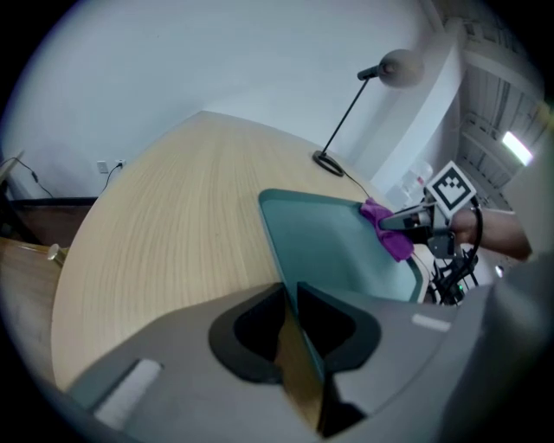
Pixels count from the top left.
Out of the tray at x=329, y=247 and the point at x=368, y=225, which is closer in? the tray at x=329, y=247
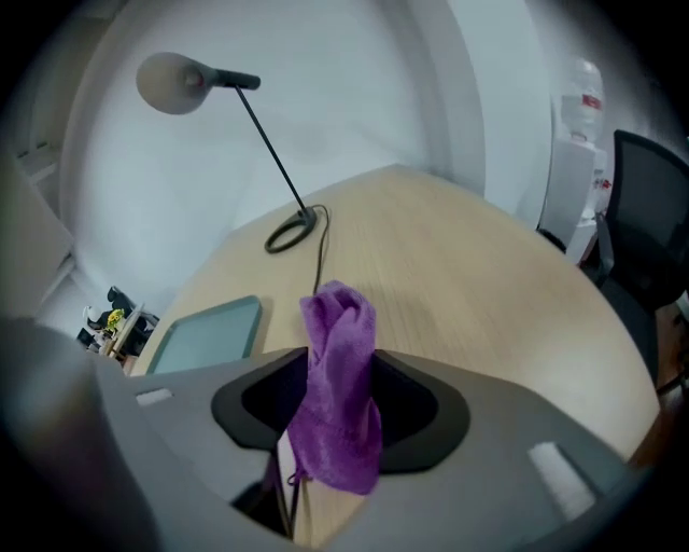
Out of the point at x=208, y=271 and the point at x=346, y=262, which is closer in? the point at x=346, y=262
